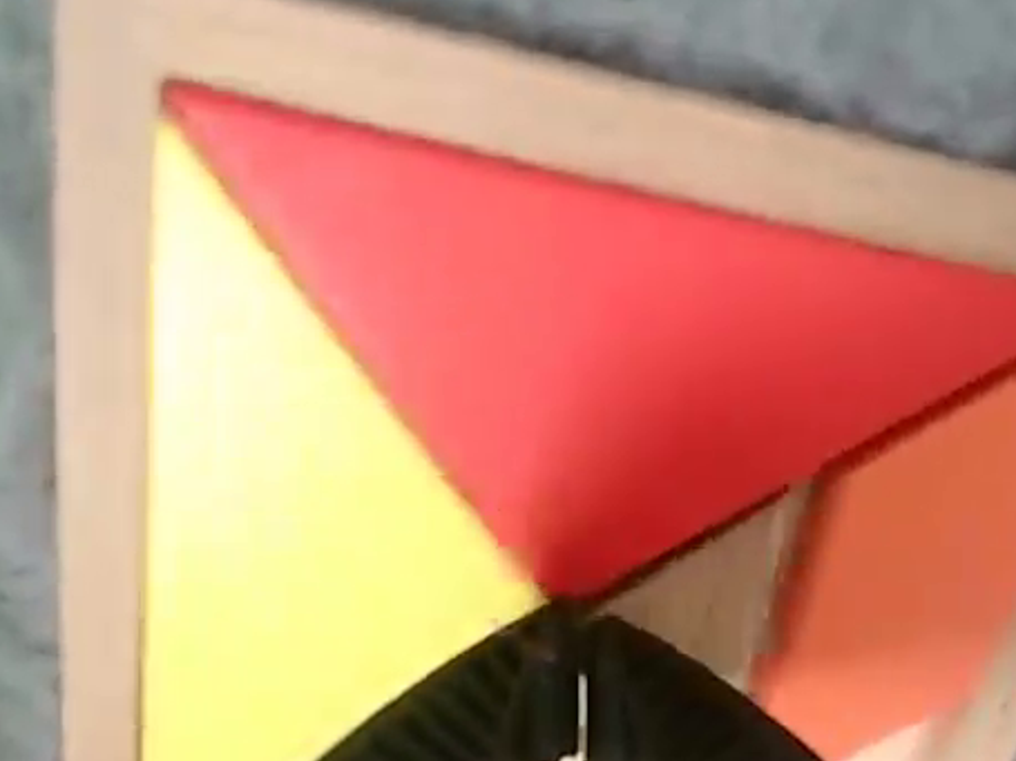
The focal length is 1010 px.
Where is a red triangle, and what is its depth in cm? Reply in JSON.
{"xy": [619, 362], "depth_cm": 12.0}
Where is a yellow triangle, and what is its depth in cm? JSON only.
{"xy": [320, 570], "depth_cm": 13.5}
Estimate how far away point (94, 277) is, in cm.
11.9
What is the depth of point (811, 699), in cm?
13.6
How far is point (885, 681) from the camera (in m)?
0.135
